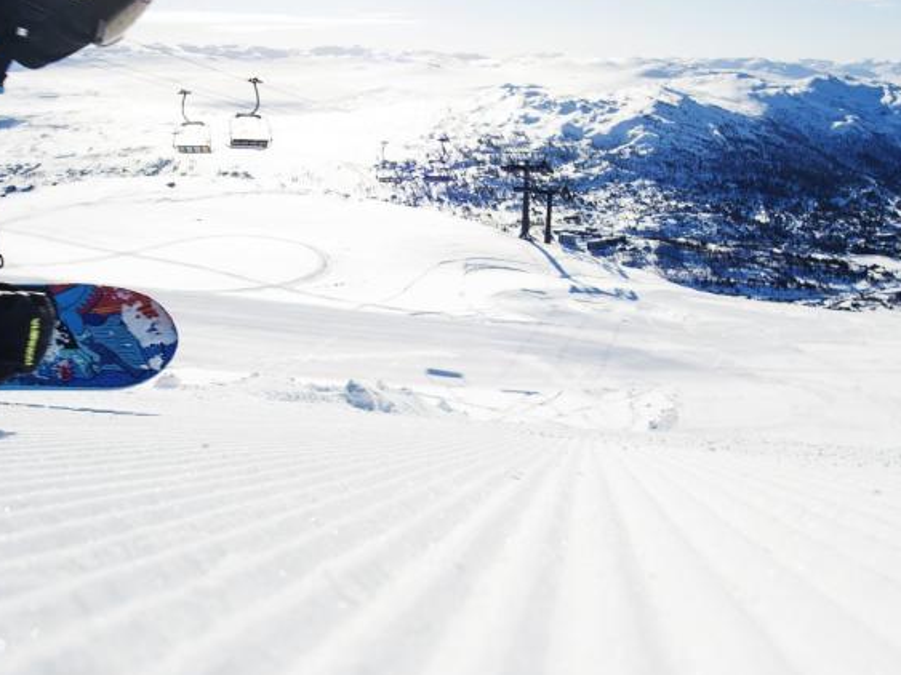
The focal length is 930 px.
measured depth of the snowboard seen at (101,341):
1152 millimeters
